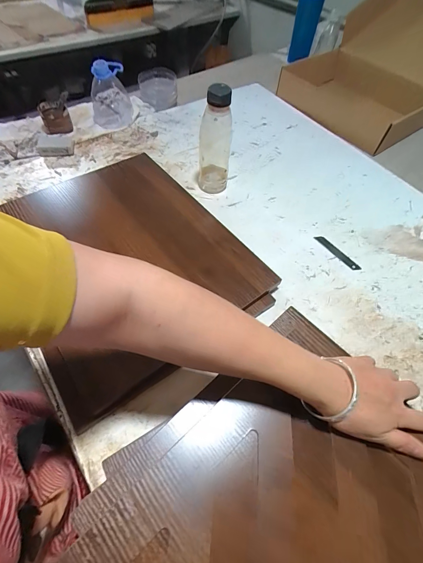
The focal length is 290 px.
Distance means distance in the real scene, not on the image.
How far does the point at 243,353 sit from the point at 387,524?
0.21m

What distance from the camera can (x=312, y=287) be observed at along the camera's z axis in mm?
502

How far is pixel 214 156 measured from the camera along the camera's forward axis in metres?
0.59

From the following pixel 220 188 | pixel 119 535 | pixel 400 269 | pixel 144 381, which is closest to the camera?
pixel 119 535

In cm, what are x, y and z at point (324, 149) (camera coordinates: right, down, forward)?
(29.5, -34.5, 74.6)

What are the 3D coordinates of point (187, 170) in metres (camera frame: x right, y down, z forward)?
(-0.057, -0.264, 0.677)

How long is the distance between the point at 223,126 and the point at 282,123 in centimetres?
34.3

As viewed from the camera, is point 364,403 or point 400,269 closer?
point 364,403

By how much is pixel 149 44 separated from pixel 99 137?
1.13 metres

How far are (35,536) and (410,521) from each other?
344 millimetres

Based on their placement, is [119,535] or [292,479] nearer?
[119,535]

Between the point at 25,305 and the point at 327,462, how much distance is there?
0.30m

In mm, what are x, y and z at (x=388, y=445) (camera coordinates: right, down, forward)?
(177, 165, 287)

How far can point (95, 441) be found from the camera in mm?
352

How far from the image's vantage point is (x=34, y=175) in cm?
64.3

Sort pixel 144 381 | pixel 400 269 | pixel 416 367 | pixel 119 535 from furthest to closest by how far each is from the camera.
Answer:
1. pixel 400 269
2. pixel 416 367
3. pixel 144 381
4. pixel 119 535

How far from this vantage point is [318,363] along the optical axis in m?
0.28

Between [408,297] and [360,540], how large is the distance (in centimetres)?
38.3

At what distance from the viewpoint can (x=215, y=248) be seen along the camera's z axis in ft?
1.67

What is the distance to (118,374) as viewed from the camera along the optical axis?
1.206 ft

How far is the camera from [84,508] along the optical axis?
26.2 cm

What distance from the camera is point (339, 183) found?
2.190 feet

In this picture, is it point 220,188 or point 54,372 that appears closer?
point 54,372
